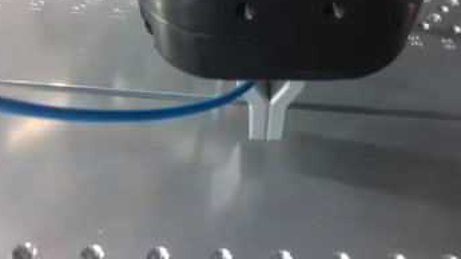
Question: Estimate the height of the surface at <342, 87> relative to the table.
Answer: approx. 0 millimetres

